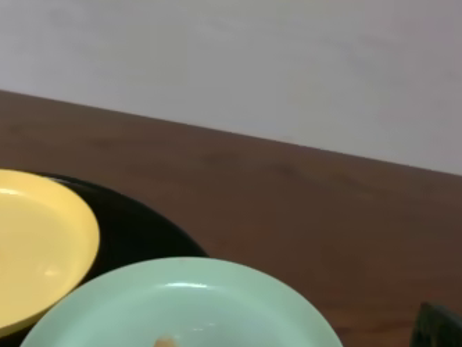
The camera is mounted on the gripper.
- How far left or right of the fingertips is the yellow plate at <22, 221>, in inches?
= 5.2 to the left
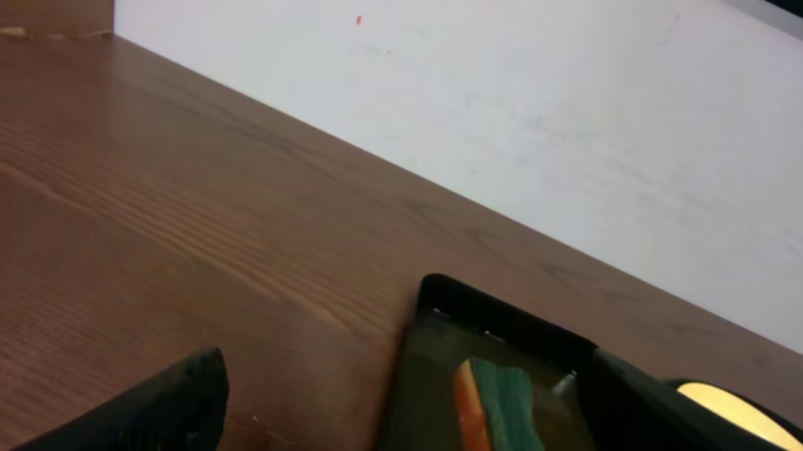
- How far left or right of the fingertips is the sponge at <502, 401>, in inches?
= 2.7 to the right
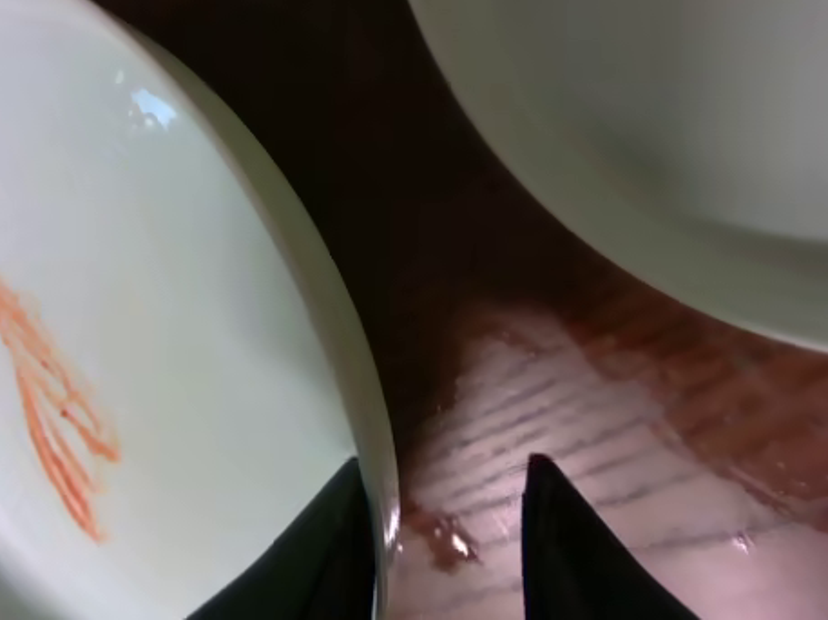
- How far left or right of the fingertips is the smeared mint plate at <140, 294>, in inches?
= 2.6 to the left
